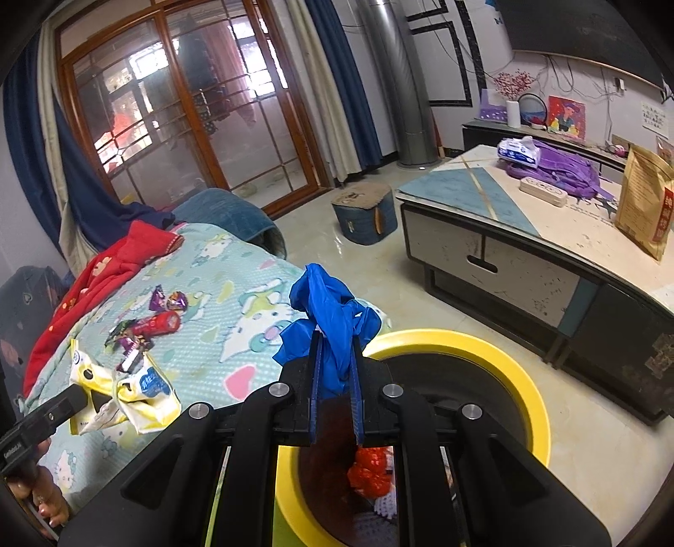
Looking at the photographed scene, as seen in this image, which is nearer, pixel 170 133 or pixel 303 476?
pixel 303 476

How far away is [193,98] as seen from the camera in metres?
1.339

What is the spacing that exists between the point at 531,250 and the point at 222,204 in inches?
46.33

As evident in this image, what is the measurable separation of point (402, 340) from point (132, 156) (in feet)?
6.619

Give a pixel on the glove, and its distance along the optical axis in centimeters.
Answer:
(332, 311), 10.8 centimeters

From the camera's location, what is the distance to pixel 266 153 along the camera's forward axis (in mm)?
1885

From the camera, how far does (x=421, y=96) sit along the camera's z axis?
1693mm

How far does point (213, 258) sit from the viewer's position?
0.447 meters

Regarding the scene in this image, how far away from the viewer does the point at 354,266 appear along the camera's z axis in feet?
4.105

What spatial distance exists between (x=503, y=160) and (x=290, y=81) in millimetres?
1738

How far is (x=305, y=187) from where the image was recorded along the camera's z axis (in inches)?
85.35

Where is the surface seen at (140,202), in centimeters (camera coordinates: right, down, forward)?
(-141.1, -53.8, 143.0)

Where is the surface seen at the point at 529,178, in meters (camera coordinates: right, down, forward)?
(0.600, -0.301, 0.587)

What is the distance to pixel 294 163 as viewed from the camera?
206.6cm

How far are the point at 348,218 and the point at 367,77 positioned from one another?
1.536 meters

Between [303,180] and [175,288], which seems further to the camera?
[303,180]

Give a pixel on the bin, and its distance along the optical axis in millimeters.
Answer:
[495, 353], 225 millimeters

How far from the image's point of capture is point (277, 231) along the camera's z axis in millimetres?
1026

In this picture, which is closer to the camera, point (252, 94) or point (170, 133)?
point (170, 133)
